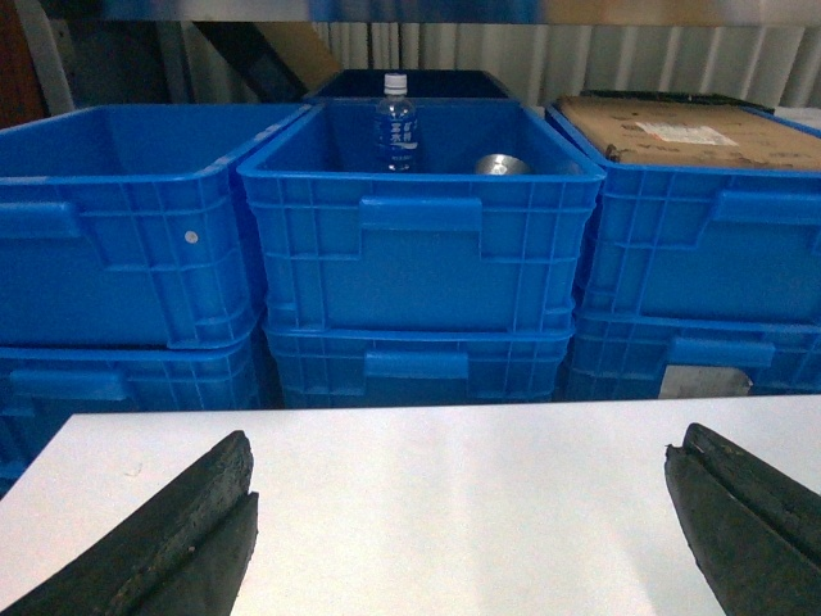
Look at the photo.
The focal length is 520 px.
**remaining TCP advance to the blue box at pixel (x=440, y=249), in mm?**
361

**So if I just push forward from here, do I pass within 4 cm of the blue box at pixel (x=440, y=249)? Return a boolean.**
False

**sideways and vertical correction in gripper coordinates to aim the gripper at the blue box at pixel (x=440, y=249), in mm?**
right: 9 / down: 109

